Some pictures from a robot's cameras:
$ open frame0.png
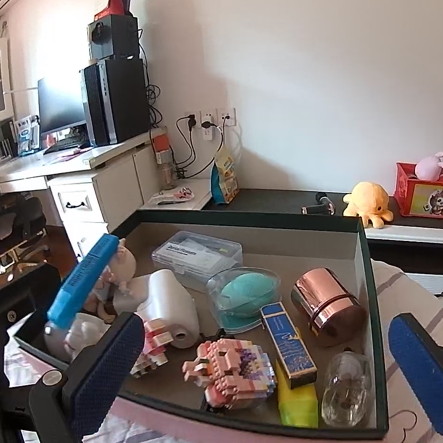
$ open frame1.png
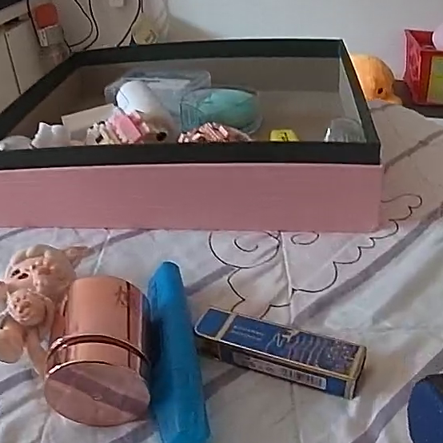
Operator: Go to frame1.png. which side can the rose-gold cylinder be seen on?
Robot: Left.
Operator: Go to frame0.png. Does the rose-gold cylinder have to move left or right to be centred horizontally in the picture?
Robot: Left.
